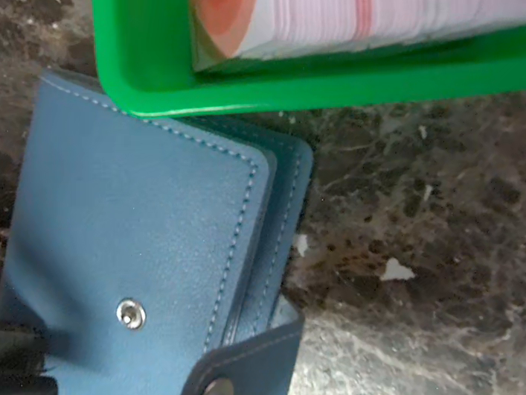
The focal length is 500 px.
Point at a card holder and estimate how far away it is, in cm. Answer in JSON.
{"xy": [155, 207], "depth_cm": 13.3}
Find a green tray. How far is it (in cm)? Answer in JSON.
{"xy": [149, 77], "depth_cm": 11.6}
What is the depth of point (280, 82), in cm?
10.1
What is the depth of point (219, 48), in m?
0.120
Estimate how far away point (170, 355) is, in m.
0.135
